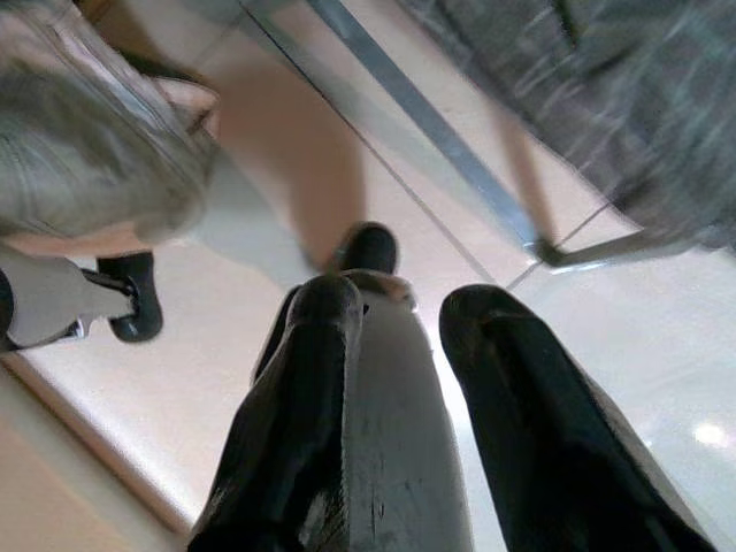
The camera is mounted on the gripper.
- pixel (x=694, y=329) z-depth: 62.5 centimeters
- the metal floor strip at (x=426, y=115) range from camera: 60.7 centimeters
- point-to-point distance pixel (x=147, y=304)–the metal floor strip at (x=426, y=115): 45.7 centimeters
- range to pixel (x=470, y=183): 61.6 centimeters
